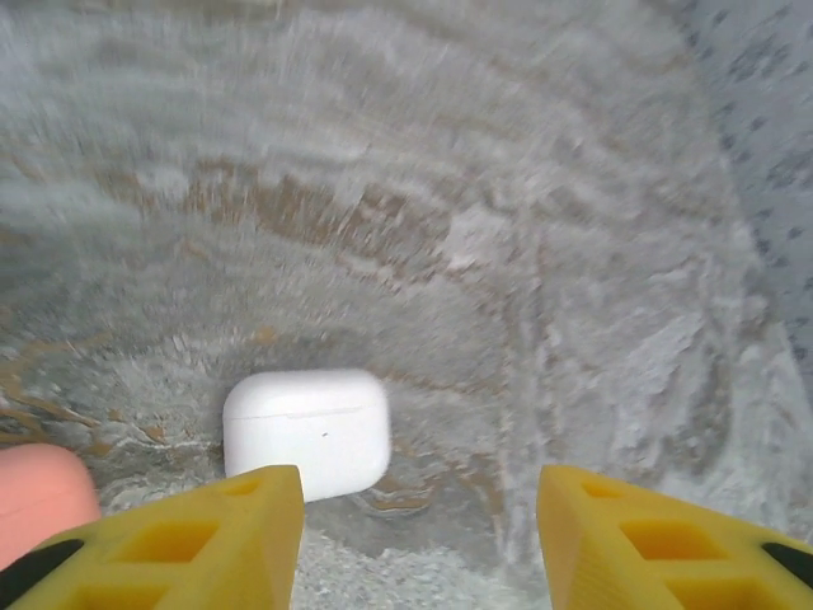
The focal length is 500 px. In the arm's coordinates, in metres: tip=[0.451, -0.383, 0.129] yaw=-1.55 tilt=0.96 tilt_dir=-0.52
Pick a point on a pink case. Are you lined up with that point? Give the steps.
Pink case: at (46, 483)
Going straight down, the gripper lands at: (240, 481)
Error right in the picture ≈ -0.056 m
Error up in the picture ≈ -0.001 m
Picture right, in the arm's axes = (cos(yaw), sin(yaw)) = (cos(-1.55), sin(-1.55)) = (0.021, -1.000)
Picture up, in the arm's axes = (-sin(yaw), cos(yaw)) = (1.000, 0.021)
Move = error right * picture right + error up * picture up = -0.056 * (0.021, -1.000) + (-0.001) * (1.000, 0.021) = (-0.002, 0.056) m
Target = tip + move = (0.451, -0.383) + (-0.002, 0.056) = (0.449, -0.327) m
Length of the move = sqrt((-0.002)^2 + 0.056^2) = 0.056 m
Lined up (within 0.02 m)? 0.056 >= 0.02, so no
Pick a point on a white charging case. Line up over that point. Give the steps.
White charging case: at (320, 422)
Going straight down, the gripper lands at: (240, 481)
Error right in the picture ≈ 0.018 m
Error up in the picture ≈ 0.019 m
Picture right, in the arm's axes = (cos(yaw), sin(yaw)) = (cos(-1.55), sin(-1.55)) = (0.021, -1.000)
Picture up, in the arm's axes = (-sin(yaw), cos(yaw)) = (1.000, 0.021)
Move = error right * picture right + error up * picture up = 0.018 * (0.021, -1.000) + 0.019 * (1.000, 0.021) = (0.019, -0.018) m
Target = tip + move = (0.451, -0.383) + (0.019, -0.018) = (0.470, -0.401) m
Length of the move = sqrt(0.019^2 + (-0.018)^2) = 0.026 m
Lined up before moving (within 0.02 m)? 0.026 >= 0.02, so no
